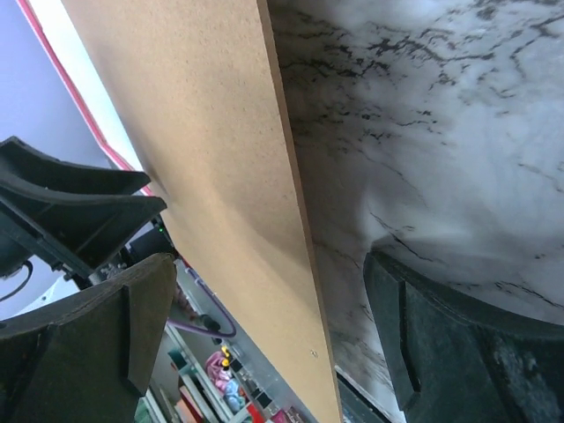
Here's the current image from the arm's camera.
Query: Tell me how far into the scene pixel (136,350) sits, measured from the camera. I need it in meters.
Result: Approximately 0.107 m
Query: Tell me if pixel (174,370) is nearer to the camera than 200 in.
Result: Yep
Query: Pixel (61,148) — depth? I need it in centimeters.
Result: Approximately 65.8 cm
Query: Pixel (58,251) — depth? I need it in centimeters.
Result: Approximately 26.1 cm
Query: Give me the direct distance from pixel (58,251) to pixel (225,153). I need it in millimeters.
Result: Approximately 190 mm
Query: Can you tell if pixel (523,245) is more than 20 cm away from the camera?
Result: Nope
